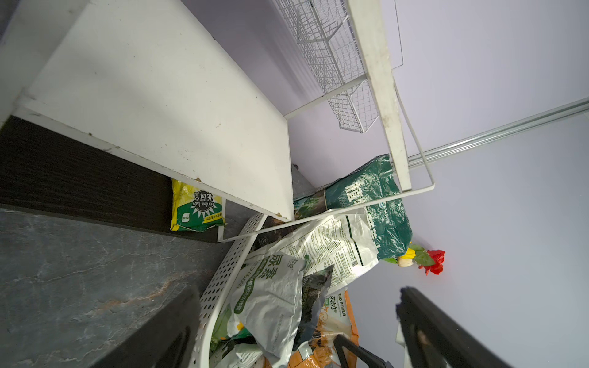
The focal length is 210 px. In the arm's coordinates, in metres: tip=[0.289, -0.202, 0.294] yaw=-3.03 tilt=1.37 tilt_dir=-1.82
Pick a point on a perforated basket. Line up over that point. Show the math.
Perforated basket: at (221, 290)
Going straight down, the gripper lands at: (48, 335)
Offset right in the image: about 0.141 m
Offset up in the image: about 0.059 m
Image right, in the arm's axes = (cos(yaw), sin(yaw)) = (cos(-3.03), sin(-3.03)) = (-0.994, -0.111)
Image up, in the arm's axes = (-sin(yaw), cos(yaw)) = (0.111, -0.994)
Move = offset right * image right + offset up * image up = 0.141 * (-0.994, -0.111) + 0.059 * (0.111, -0.994) = (-0.134, -0.074) m
Goal = tip + move = (0.289, -0.202) + (-0.134, -0.074) = (0.155, -0.276) m
Length of the move = sqrt((-0.134)^2 + (-0.074)^2) = 0.153 m
Lined up to begin with (within 0.02 m)? 0.153 >= 0.02, so no
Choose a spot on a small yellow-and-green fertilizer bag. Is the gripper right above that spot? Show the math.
Small yellow-and-green fertilizer bag: at (197, 207)
Going straight down, the gripper lands at: (48, 335)
Offset right in the image: about 0.080 m
Offset up in the image: about 0.170 m
Image right, in the arm's axes = (cos(yaw), sin(yaw)) = (cos(-3.03), sin(-3.03)) = (-0.994, -0.111)
Image up, in the arm's axes = (-sin(yaw), cos(yaw)) = (0.111, -0.994)
Move = offset right * image right + offset up * image up = 0.080 * (-0.994, -0.111) + 0.170 * (0.111, -0.994) = (-0.061, -0.178) m
Goal = tip + move = (0.289, -0.202) + (-0.061, -0.178) = (0.228, -0.380) m
Length of the move = sqrt((-0.061)^2 + (-0.178)^2) = 0.188 m
Lined up (within 0.02 m)? 0.188 >= 0.02, so no
